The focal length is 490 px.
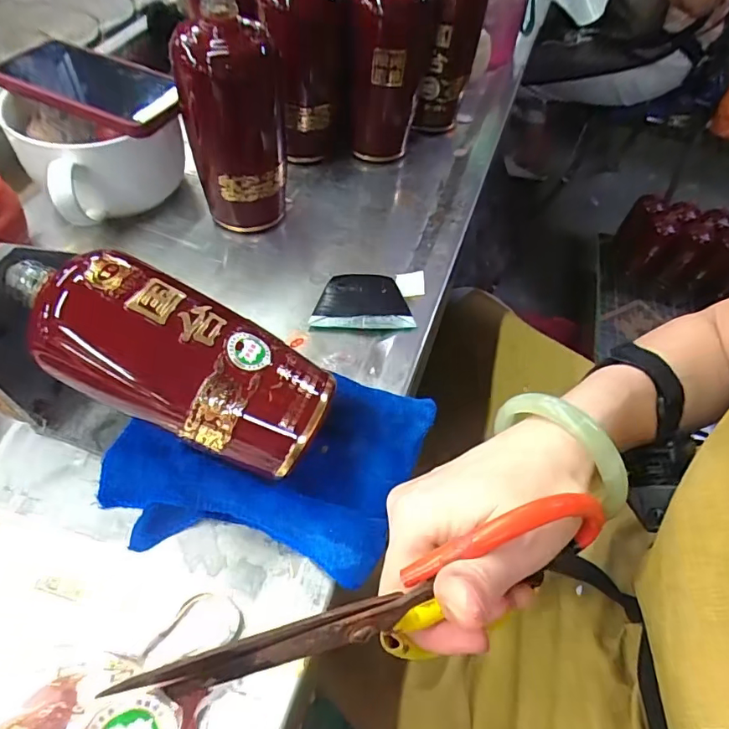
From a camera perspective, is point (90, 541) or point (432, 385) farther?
point (432, 385)

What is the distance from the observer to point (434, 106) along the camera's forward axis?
611 millimetres

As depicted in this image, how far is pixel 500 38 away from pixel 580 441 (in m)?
0.773

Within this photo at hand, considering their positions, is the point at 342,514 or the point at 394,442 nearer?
the point at 342,514

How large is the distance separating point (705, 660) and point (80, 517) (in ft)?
1.136

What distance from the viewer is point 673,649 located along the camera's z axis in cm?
20.8

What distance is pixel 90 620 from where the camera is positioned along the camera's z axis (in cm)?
29.3

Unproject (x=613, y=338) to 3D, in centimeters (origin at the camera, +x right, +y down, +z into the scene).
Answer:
(66.2, -6.8, 130.8)

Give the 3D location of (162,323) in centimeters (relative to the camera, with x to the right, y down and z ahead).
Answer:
(-10.8, -2.2, 26.2)

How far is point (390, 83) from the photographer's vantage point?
0.513 meters

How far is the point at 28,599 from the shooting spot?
0.293 metres

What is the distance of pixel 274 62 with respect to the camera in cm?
39.5

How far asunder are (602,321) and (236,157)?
1.181m

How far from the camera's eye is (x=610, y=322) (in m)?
1.348

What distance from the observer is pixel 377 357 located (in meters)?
0.416

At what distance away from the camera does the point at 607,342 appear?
4.269ft

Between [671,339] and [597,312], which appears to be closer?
[671,339]

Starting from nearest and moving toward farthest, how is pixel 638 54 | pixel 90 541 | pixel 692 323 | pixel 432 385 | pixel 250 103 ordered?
pixel 90 541, pixel 692 323, pixel 250 103, pixel 432 385, pixel 638 54

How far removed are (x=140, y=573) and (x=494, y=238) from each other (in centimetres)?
136.6

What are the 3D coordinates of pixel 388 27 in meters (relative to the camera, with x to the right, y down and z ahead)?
(0.024, -0.337, 0.492)

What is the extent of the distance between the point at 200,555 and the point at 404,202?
399 millimetres

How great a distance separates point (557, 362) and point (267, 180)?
394mm

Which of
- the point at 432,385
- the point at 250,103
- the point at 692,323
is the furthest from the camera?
the point at 432,385
